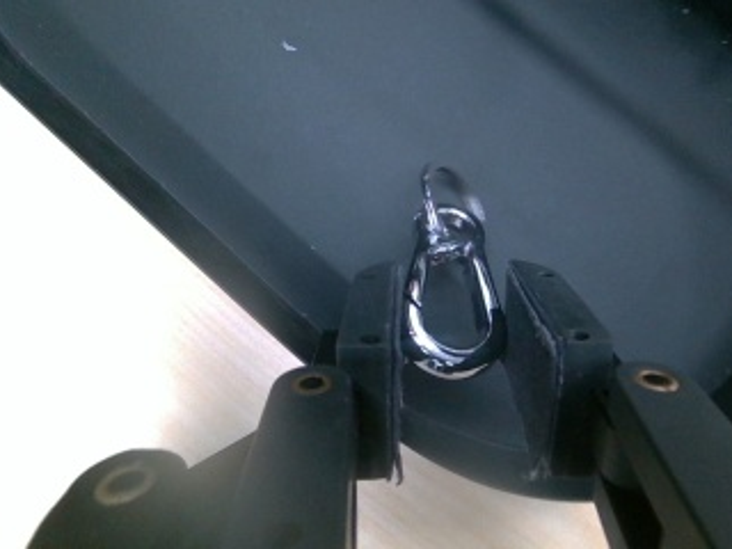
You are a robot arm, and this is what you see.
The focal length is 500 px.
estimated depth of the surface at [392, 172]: 5.8 inches
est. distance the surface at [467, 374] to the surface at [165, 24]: 5.3 inches
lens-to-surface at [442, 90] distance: 5.7 inches
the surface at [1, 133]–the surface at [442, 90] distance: 5.2 inches
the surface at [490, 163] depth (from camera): 5.7 inches
